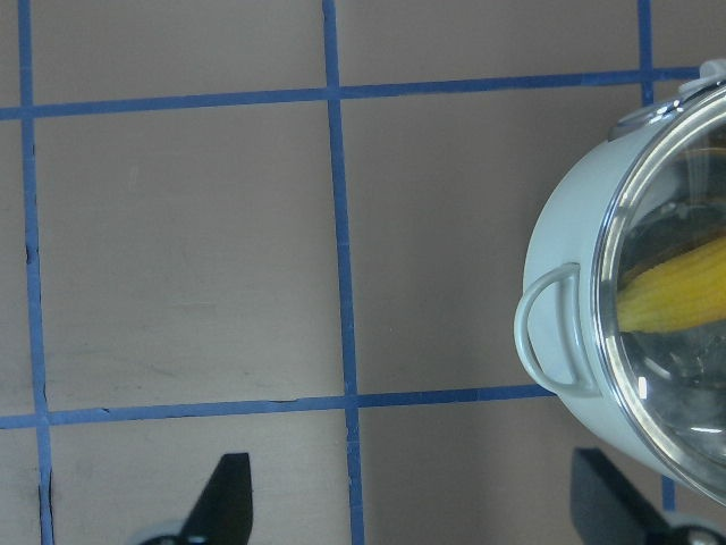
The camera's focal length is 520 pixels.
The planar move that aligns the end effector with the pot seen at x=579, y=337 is 3.9 inches right and 0.5 inches up.
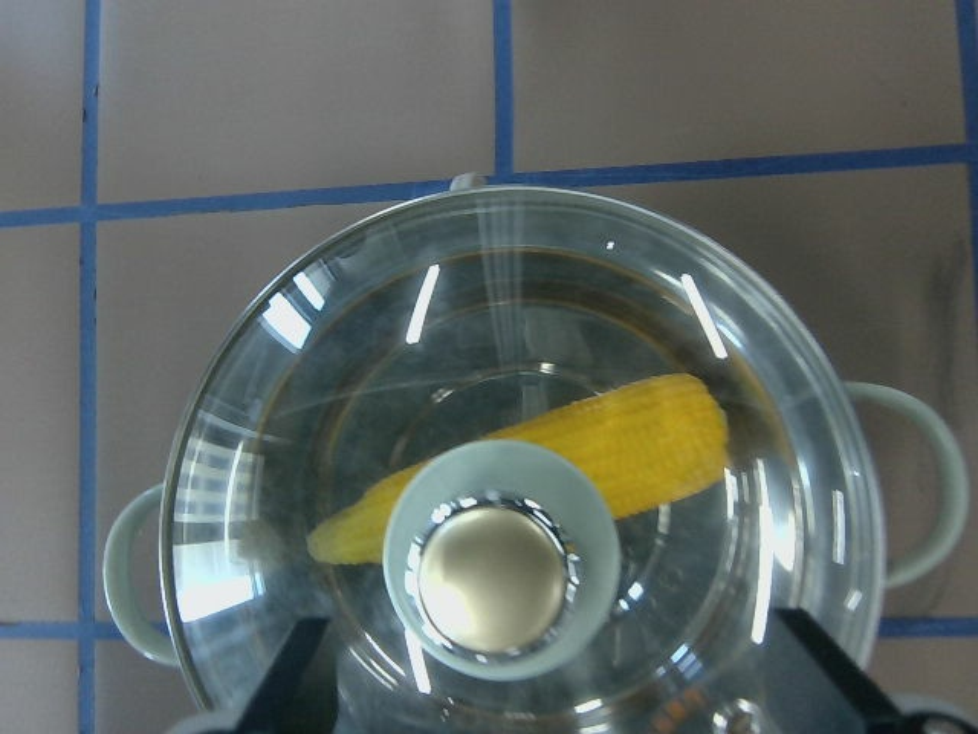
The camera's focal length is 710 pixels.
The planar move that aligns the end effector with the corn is 1.9 inches right and 0.8 inches up.
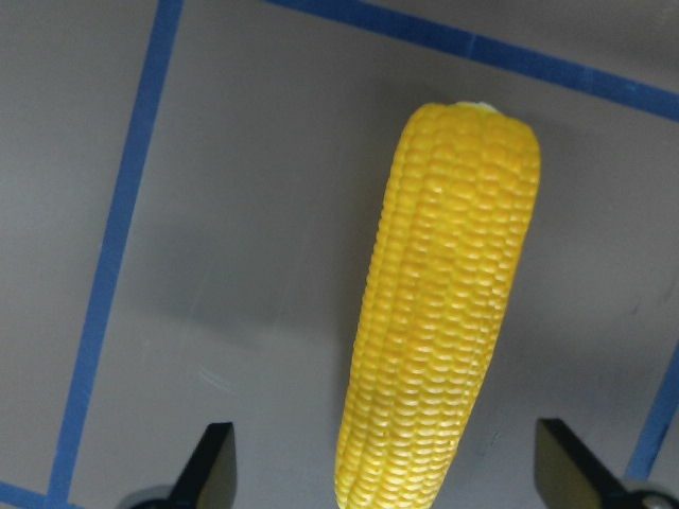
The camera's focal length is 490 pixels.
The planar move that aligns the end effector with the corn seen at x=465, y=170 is 1.0 inches right and 3.3 inches up.
